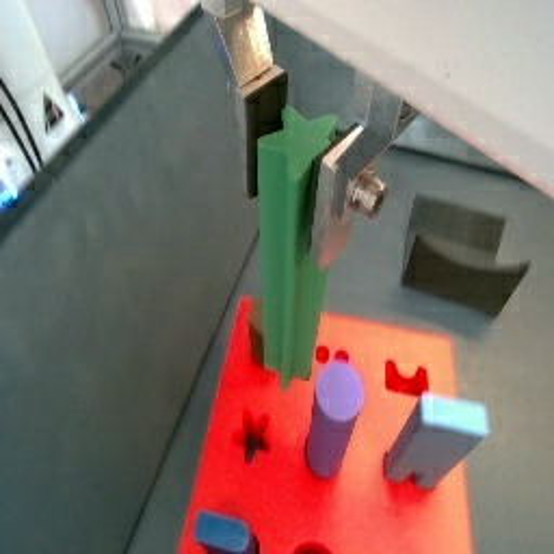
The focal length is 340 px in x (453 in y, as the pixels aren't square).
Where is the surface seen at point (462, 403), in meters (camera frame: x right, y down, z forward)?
(0.125, 0.061, 0.220)

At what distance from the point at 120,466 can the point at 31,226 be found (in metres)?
0.185

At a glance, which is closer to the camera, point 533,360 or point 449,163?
point 533,360

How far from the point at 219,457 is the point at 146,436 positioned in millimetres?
87

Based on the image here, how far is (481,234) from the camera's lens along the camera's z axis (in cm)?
46.6

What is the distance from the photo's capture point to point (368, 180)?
0.114 m

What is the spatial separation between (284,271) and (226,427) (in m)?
0.199

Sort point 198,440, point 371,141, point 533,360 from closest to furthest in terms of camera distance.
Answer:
point 371,141 → point 198,440 → point 533,360

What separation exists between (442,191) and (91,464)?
0.549 meters

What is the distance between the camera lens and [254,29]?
12.3 centimetres

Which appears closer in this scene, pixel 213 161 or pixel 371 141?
pixel 371 141

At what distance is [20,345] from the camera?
282 millimetres

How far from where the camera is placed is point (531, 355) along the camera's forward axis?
39.8 centimetres

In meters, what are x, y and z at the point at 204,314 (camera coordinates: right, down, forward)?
(-0.080, 0.032, 0.413)

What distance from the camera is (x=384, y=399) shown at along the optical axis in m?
0.328

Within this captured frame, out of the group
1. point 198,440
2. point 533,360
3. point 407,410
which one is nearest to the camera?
point 407,410

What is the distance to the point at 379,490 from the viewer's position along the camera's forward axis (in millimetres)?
290

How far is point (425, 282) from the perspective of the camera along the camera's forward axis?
435 mm

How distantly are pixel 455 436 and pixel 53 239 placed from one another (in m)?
0.351

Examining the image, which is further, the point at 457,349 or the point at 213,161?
the point at 213,161

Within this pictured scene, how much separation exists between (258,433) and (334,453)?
0.313 feet

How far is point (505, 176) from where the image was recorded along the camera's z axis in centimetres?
55.2

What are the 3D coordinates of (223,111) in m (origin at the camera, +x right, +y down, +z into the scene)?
(-0.067, -0.182, 0.488)
